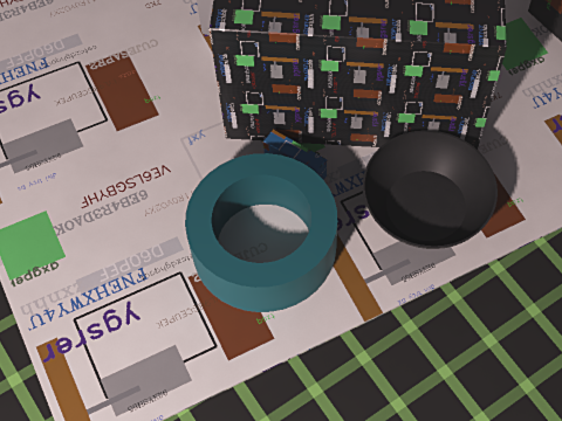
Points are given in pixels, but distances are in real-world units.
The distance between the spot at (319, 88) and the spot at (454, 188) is 14.4 cm.
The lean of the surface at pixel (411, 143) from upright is 28°.
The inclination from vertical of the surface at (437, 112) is 0°.
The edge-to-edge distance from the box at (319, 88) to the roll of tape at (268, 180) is 4.1 cm.
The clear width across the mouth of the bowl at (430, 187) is 10.5 cm.
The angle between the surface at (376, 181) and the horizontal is 55°.
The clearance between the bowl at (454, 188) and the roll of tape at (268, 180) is 2.5 cm.
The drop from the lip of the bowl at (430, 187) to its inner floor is 3.0 cm.
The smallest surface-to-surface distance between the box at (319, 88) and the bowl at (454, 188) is 0.3 cm.
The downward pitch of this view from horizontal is 62°.
